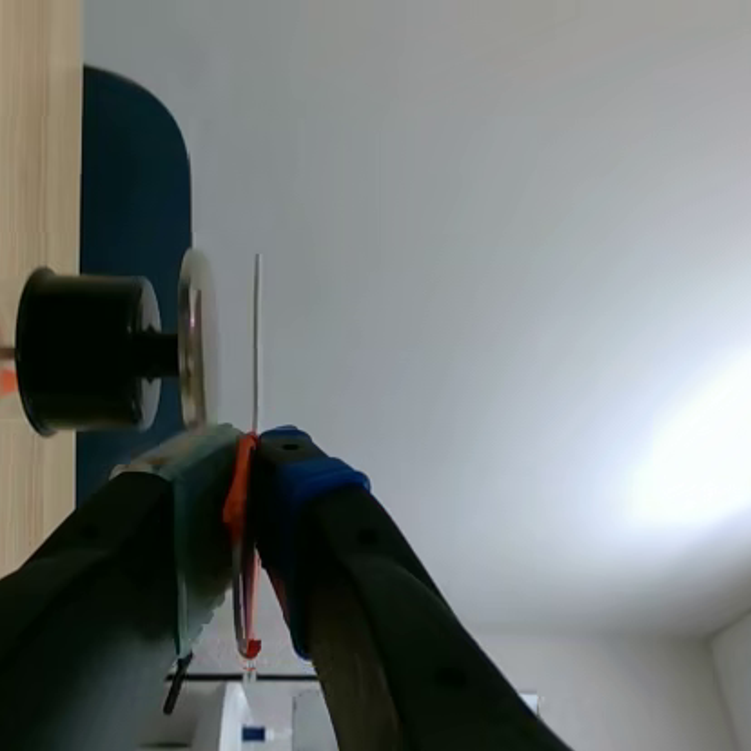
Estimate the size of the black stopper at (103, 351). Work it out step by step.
Real span ≈ 3.4 cm
Endpoints: (15, 351), (178, 351)
Span in pixels = 178 - 15 = 163 px
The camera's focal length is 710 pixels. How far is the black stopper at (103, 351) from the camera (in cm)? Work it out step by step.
Depth = focal length × real span / span in pixels = 710 × 3.4 / 163 = 14.8 cm
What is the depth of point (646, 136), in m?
1.048
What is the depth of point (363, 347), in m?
1.392
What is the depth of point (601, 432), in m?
1.600
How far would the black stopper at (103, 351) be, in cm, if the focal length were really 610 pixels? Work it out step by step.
Depth = focal length × real span / span in pixels = 610 × 3.4 / 163 = 12.7 cm
